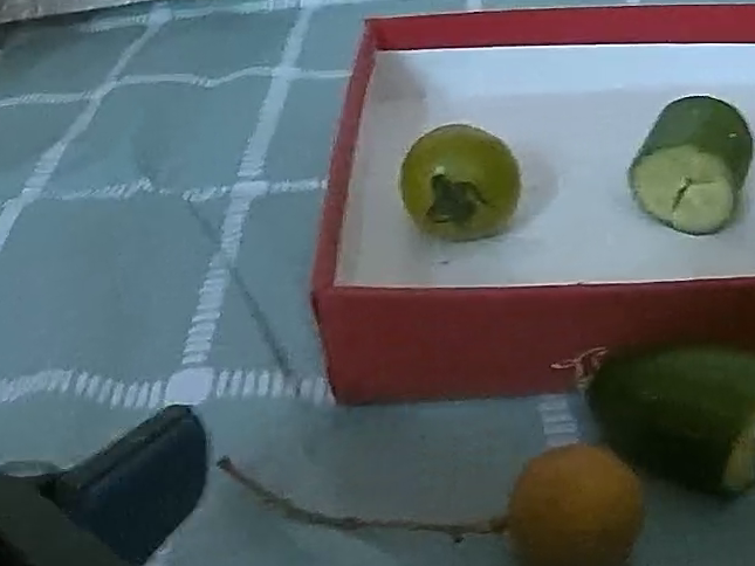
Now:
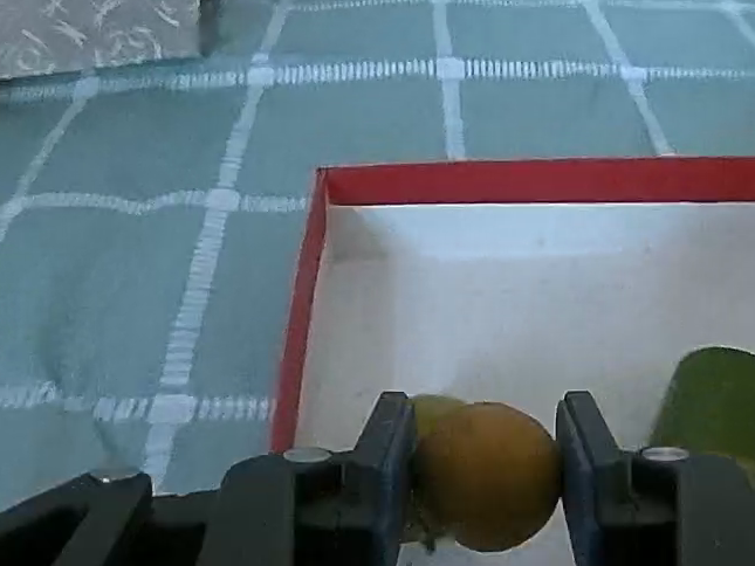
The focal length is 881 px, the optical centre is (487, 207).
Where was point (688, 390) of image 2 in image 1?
[669, 118]
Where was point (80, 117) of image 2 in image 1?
[155, 36]
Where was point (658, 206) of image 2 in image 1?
[645, 47]
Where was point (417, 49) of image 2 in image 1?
out of view
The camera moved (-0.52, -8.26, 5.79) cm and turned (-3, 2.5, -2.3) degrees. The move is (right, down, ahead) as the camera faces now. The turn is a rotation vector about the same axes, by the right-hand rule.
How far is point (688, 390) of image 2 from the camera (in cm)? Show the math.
Match in image 1: (669, 118)
Lens distortion: small
With the camera's turn undone = (669, 118) rotated by (3, -2.5, 2.3) degrees = (635, 79)
Disparity in y = 79 - 390 = -311 px
Pixels from centre = 79 - 207 = -128 px
Depth = (focal length * move down - pixels from centre * move ahead) / disparity = (881 * (-8.26) - (-128) * 5.79) / (-311) = (-7277.06 - (-741.12)) / (-311) = -6535.94 / (-311) = 21.0 cm
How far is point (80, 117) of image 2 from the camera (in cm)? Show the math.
Match in image 1: (155, 36)
Lens distortion: too large to triangulate
Depth by eye ~ 37.3 cm
